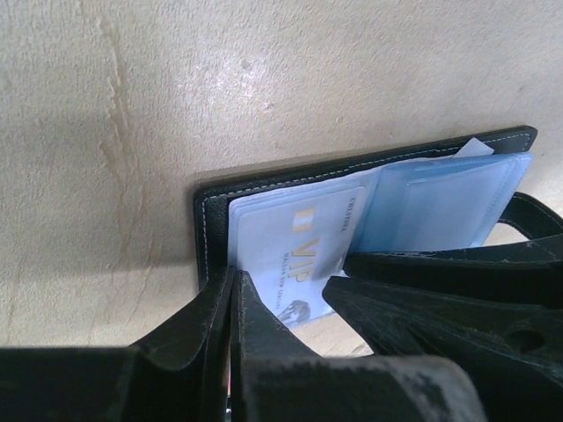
Q1. How far away does pixel column 196, row 203 sit from the point where this was shot? Use millimetres. Just the number.
A1. 126

Q2. Camera-to-pixel column 441, row 135 range? Use millimetres. Just the number.
A2. 160

Q3. Tell me how far it is between pixel column 136, row 302 and pixel column 512, row 186. Use millimetres. Just the number.
A3. 171

Q4. From this vantage point, how far off is pixel column 261, row 90? Use millimetres. Just the number.
A4. 114

Q5. Which is nearer to the camera, would you say: pixel column 512, row 186 or pixel column 136, row 302?
A5. pixel column 136, row 302

